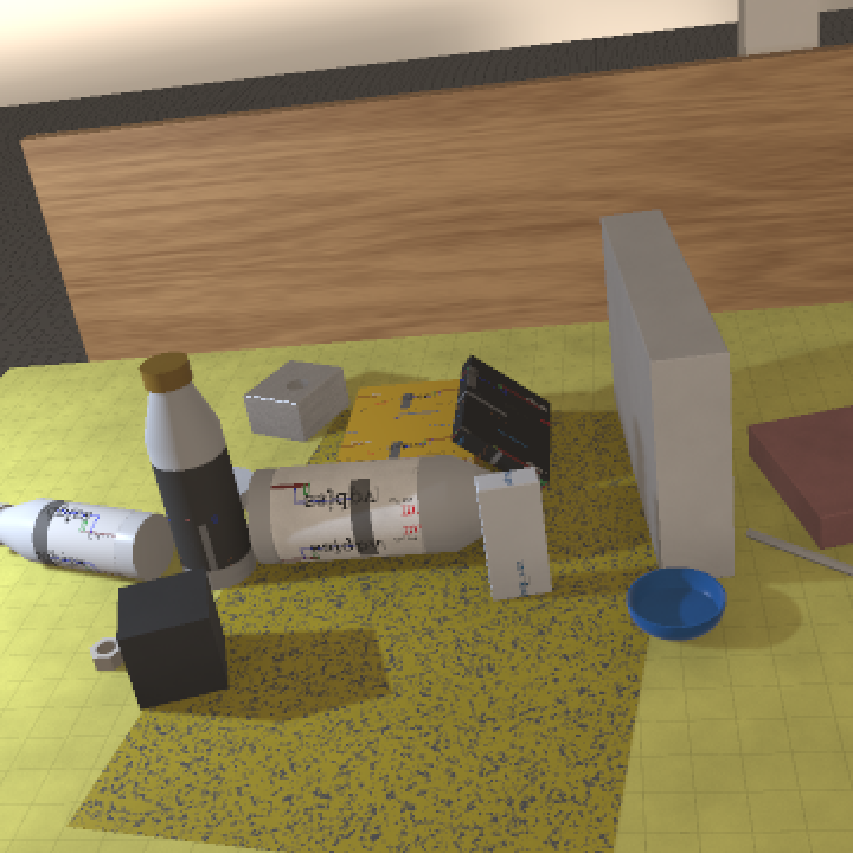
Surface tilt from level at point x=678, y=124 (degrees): 90
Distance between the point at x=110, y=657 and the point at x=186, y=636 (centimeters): 7.6
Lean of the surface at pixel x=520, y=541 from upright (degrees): 0
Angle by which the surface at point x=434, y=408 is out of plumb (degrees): 90
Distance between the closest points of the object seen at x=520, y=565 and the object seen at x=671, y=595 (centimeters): 5.1
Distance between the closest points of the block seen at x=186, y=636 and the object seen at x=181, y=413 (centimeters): 4.9
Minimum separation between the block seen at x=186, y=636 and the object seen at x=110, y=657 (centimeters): 0.8
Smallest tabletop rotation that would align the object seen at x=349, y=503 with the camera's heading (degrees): 80
